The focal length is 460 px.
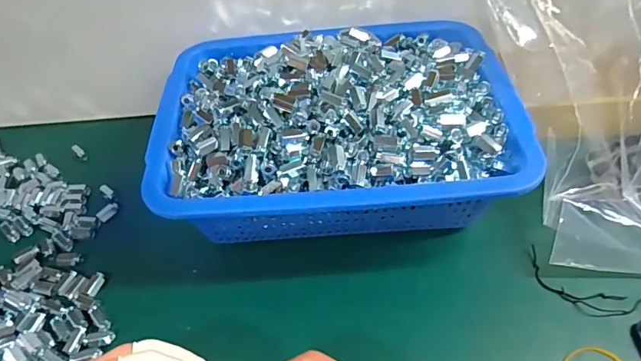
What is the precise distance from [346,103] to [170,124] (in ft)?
0.505

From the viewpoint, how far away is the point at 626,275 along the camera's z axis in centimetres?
37.8

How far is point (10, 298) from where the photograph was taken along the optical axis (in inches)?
14.85

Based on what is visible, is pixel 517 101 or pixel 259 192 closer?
pixel 259 192

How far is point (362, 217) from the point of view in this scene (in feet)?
1.216

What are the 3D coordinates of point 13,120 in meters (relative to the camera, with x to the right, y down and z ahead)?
(-0.384, -0.074, 0.560)

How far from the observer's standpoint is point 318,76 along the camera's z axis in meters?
0.385

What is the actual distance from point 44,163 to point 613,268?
56.2 centimetres

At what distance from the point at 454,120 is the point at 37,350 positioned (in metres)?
0.369

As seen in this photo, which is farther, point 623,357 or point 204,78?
point 204,78

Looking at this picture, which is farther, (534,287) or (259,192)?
(534,287)

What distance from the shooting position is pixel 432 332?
0.359 meters

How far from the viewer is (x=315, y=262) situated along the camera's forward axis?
1.321 feet

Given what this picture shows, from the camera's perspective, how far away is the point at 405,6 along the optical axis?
1.545 feet

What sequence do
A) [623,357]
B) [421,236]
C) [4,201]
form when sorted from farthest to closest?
[4,201]
[421,236]
[623,357]

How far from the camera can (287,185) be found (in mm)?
344

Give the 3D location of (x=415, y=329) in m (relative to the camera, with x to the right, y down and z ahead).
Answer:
(0.075, 0.118, 0.361)

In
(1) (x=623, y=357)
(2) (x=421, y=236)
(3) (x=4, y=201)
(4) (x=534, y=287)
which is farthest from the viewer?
(3) (x=4, y=201)

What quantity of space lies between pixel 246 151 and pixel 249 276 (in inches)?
4.76

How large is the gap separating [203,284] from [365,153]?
18.3 cm

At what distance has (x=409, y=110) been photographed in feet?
1.207

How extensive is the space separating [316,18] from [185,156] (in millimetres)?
206

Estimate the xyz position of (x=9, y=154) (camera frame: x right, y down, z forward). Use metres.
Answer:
(-0.356, -0.029, 0.512)
